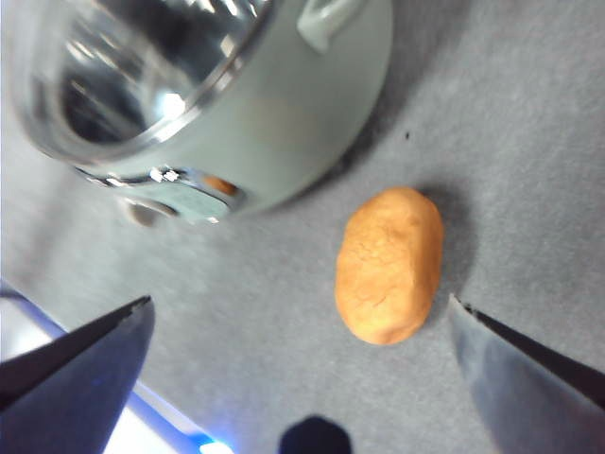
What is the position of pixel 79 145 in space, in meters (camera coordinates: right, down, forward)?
(-0.145, -0.051, 0.269)

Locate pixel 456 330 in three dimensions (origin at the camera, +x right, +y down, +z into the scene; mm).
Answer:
(37, 26, 108)

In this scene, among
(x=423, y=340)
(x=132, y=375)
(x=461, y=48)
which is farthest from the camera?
(x=461, y=48)

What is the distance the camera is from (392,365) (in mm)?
94

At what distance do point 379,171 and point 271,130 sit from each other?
9.6cm

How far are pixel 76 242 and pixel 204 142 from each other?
0.31 meters

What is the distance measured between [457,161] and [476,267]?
2.76 inches

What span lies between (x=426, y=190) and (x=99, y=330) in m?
0.24

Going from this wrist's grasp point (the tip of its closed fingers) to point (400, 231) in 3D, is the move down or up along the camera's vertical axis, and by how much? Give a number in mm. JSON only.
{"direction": "up", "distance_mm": 23}

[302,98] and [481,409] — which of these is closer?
[481,409]

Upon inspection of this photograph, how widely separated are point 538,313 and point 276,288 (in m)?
0.18

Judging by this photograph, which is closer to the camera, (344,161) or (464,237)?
(464,237)

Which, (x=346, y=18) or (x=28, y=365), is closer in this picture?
(x=28, y=365)

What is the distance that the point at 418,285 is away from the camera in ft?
0.76

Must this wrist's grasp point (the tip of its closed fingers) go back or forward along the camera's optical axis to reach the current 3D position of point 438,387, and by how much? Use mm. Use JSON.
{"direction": "back", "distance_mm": 51}

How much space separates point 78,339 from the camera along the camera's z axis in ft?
0.27

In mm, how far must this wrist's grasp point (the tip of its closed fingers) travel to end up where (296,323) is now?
183

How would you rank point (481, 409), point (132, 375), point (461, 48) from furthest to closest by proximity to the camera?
point (461, 48) → point (132, 375) → point (481, 409)

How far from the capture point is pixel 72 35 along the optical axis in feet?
1.05

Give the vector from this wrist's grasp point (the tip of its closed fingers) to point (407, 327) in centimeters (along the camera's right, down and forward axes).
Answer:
(5.4, 3.1, 10.3)

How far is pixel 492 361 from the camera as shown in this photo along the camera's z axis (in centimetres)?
9.0

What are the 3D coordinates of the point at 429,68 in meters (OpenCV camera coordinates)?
(0.084, -0.111, 0.302)

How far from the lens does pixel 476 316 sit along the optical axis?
0.10m

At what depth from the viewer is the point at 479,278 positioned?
0.26 m

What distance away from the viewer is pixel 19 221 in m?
0.53

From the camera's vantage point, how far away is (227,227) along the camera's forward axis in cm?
36.3

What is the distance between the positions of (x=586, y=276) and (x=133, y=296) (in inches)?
14.00
